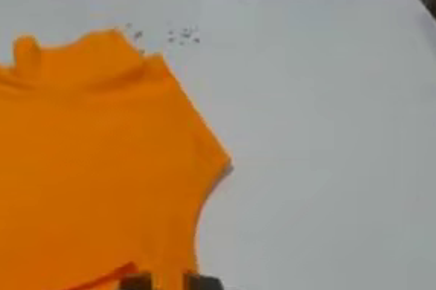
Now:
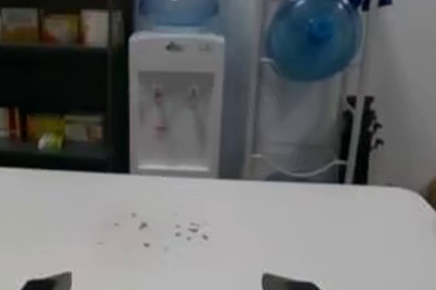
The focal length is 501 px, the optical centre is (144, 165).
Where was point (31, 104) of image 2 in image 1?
out of view
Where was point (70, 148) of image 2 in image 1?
out of view
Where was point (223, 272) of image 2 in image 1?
[213, 71]
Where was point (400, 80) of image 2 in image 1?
out of view
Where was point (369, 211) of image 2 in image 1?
[357, 7]
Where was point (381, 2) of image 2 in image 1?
out of view
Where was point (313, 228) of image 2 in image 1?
[300, 26]
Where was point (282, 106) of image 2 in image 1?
out of view
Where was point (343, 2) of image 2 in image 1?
out of view
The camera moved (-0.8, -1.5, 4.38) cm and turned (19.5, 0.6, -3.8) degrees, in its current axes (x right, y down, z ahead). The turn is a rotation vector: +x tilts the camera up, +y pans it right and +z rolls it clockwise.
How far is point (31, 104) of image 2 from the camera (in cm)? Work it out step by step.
Match in image 1: out of view, so can't triangulate
Depth ~ 203.4 cm
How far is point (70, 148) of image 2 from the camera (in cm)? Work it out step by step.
Match in image 1: out of view, so can't triangulate
Depth ~ 184.8 cm
